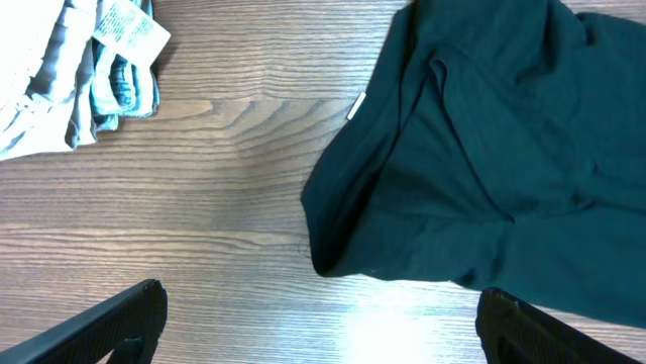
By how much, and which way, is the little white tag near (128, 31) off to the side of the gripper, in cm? Left 14.5 centimeters
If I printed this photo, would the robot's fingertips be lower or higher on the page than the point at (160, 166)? Lower
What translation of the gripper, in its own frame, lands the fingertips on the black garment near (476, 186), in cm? Right 13.0 centimeters; down 5.3 centimeters; forward 17.8 centimeters
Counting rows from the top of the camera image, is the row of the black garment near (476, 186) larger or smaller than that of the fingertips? Smaller
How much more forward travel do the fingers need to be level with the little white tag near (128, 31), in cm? 19.6 centimeters
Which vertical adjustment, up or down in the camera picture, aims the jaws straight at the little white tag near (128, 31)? Up
